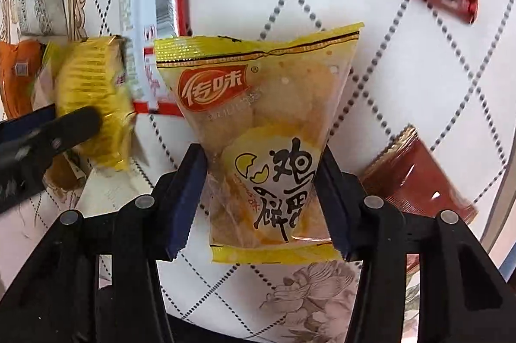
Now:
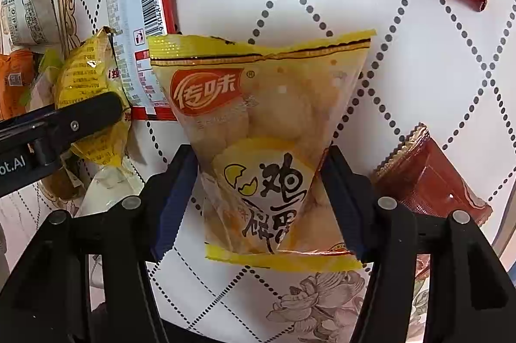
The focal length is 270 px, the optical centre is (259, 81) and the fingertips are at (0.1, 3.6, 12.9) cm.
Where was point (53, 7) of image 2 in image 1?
[63, 0]
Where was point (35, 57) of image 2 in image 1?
[42, 48]
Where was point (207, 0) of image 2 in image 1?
[218, 2]
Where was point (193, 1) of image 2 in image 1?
[205, 3]
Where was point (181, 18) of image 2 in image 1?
[192, 17]
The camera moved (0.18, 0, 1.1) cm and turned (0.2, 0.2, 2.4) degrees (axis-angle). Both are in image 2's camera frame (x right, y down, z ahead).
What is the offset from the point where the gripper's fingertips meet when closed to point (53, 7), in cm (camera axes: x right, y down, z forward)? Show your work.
Same point in image 1: (63, 0)
Lens distortion: too large to triangulate
Estimated depth ≈ 16.0 cm
Right of the camera ≈ -16.2 cm
Down from the camera ≈ -5.8 cm
From the fingertips = (right, down, depth) - fingertips = (-16.2, -5.8, 16.0) - (0.1, 3.6, 12.9) = (-16.3, -9.4, 3.1) cm
Between the fingers? no
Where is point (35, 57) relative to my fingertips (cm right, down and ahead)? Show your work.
Same point in image 1: (42, 48)
Lens distortion: too large to triangulate
Estimated depth ≈ 16.1 cm
Right of the camera ≈ -18.2 cm
Down from the camera ≈ -1.9 cm
From the fingertips = (right, down, depth) - fingertips = (-18.2, -1.9, 16.1) - (0.1, 3.6, 12.9) = (-18.3, -5.5, 3.2) cm
Between the fingers? no
